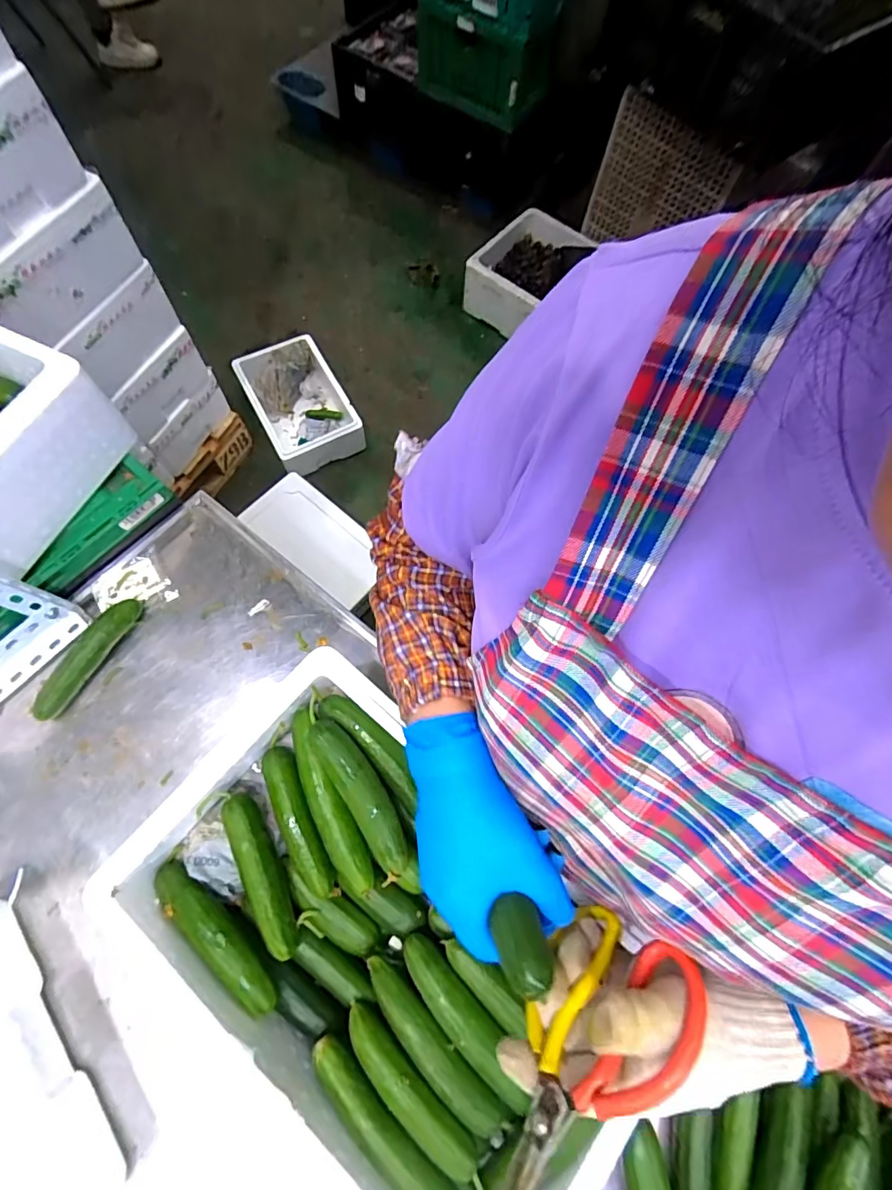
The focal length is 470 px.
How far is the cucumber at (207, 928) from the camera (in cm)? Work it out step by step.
Edge pixels: (160, 866), (275, 1010)
Real size ≈ 15.6 cm
Size in pixels = √((275 − 160)² + (1010 − 866)²) = 184 px
Distance from the camera = focal length × real size ÷ size in pixels = 470 × 15.6 ÷ 184 = 39.8 cm
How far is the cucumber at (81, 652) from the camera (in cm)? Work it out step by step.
Edge pixels: (133, 599), (35, 718)
Real size ≈ 17.4 cm
Size in pixels = √((133 − 35)² + (718 − 599)²) = 154 px
Distance from the camera = focal length × real size ÷ size in pixels = 470 × 17.4 ÷ 154 = 53.1 cm
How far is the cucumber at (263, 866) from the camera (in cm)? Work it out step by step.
Edge pixels: (236, 792), (288, 961)
Real size ≈ 15.2 cm
Size in pixels = √((288 − 236)² + (961 − 792)²) = 177 px
Distance from the camera = focal length × real size ÷ size in pixels = 470 × 15.2 ÷ 177 = 40.4 cm
